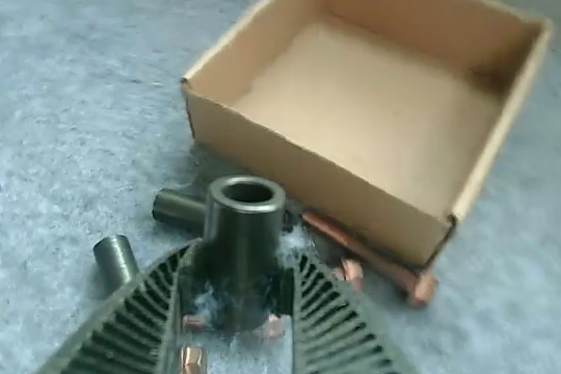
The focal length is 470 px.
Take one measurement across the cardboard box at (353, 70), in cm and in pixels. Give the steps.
Actual span ≈ 15.2 cm
Edge pixels: (250, 11), (495, 152)
Apparent span = sqrt((495 - 250)^2 + (152 - 11)^2) = 283 px
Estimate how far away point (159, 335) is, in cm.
9.1
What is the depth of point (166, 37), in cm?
34.1
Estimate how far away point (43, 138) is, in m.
0.29
